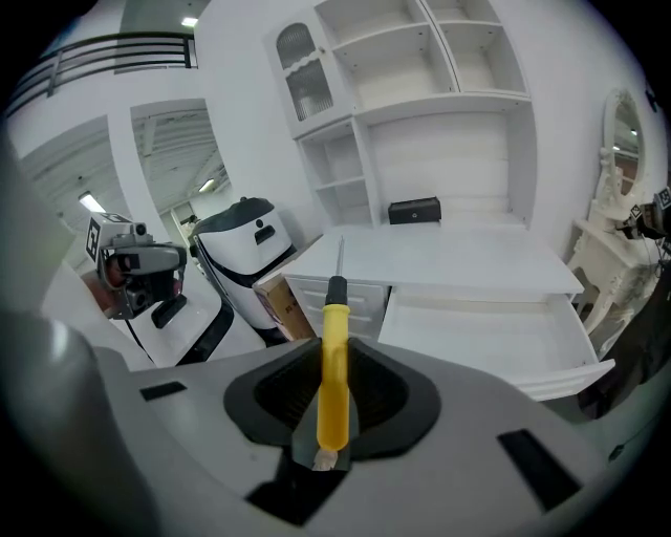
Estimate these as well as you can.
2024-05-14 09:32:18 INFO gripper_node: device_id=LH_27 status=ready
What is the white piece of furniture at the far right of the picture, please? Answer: A vanity table with a mirror
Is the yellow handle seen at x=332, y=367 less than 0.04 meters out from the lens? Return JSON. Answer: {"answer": false}
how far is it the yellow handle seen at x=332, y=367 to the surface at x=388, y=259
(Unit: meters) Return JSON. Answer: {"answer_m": 0.432}
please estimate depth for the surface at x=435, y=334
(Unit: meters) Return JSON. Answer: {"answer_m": 0.356}
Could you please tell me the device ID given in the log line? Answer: LH_27
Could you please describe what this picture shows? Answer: A gripper holds a tool with a yellow handle in front of a white desk with shelves and an open drawer, in a room with white walls and other equipment nearby.
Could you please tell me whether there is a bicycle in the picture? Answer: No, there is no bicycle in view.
